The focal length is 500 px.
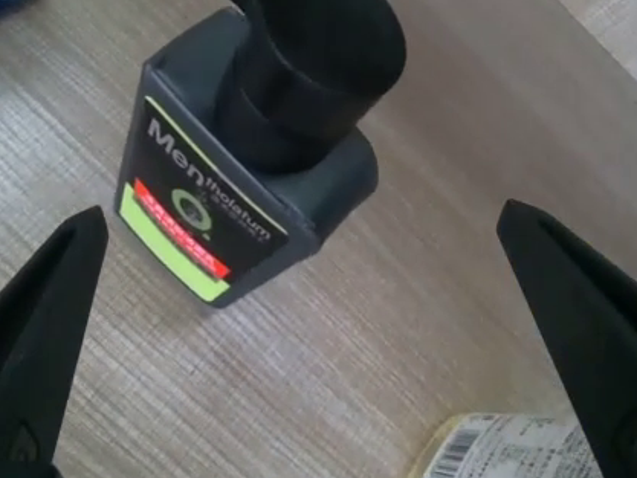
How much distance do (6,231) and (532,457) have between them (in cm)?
20.5

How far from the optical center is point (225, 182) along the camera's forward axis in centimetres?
12.0

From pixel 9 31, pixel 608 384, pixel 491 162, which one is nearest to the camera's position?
pixel 608 384

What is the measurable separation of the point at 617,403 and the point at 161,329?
0.15 metres

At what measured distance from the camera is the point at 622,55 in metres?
0.38

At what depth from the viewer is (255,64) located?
0.312 ft

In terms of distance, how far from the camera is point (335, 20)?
94 millimetres

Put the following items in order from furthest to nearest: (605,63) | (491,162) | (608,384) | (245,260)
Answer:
1. (605,63)
2. (491,162)
3. (245,260)
4. (608,384)

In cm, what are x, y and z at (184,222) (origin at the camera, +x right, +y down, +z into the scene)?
(-4.1, -0.5, 14.8)

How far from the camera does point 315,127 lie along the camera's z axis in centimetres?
10.0

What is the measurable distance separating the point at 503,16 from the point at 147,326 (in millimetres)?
291

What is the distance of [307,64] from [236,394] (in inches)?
5.61

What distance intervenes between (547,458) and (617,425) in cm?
10.5

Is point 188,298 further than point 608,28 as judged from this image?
No

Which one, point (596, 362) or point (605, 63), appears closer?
point (596, 362)

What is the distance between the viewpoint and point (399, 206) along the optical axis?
0.26 metres

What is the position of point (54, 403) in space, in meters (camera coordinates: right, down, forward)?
(-0.046, 0.029, 0.083)

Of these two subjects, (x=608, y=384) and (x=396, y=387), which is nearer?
(x=608, y=384)

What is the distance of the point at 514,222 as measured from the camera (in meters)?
0.12

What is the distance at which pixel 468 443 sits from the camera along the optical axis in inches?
8.25

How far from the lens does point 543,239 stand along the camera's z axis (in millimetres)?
104

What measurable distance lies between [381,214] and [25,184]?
0.16 meters

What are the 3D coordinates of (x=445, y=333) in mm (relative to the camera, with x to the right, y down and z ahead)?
(59, 45, 245)
